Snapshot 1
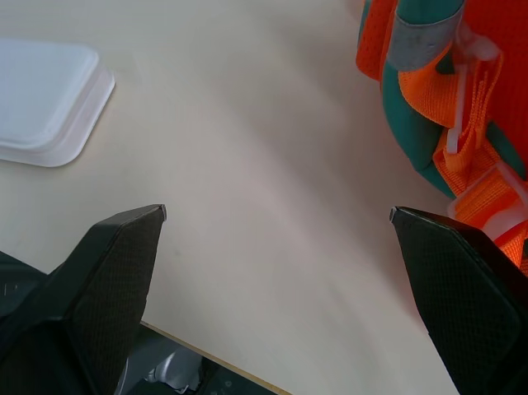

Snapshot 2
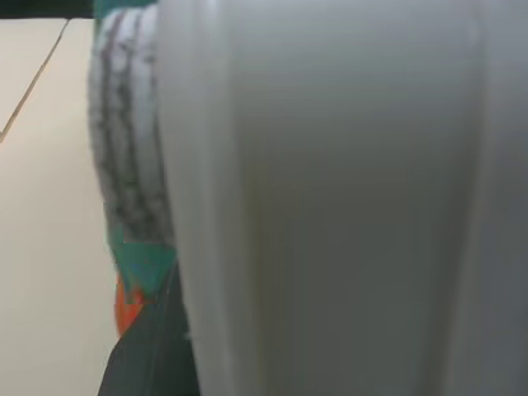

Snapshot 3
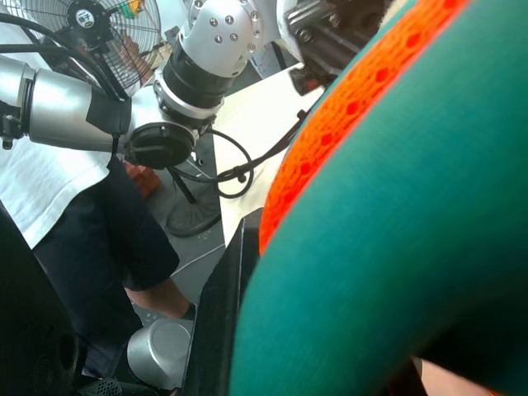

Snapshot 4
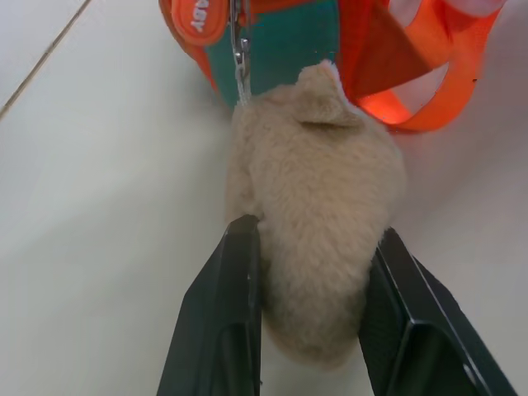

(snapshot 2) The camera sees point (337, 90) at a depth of 5.3 centimetres.
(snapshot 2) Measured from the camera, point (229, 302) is 5.6 centimetres away.
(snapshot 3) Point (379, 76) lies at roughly 6.1 centimetres from the camera.
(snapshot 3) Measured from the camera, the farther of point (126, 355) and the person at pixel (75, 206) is the person at pixel (75, 206).
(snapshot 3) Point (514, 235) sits 4.9 centimetres from the camera.
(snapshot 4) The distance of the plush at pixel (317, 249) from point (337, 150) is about 2.5 centimetres.
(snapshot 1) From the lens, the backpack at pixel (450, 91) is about 11.5 centimetres away.
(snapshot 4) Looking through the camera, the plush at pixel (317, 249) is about 7.0 centimetres away.
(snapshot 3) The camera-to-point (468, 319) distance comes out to 5.8 centimetres.
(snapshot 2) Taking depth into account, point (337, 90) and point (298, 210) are 1.3 centimetres apart.
